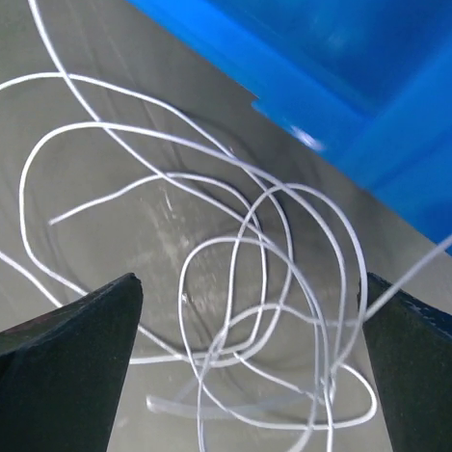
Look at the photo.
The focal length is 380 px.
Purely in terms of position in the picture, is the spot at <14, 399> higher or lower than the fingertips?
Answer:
Lower
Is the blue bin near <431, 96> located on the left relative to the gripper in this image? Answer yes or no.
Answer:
No
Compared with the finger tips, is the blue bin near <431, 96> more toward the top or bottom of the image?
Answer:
Top
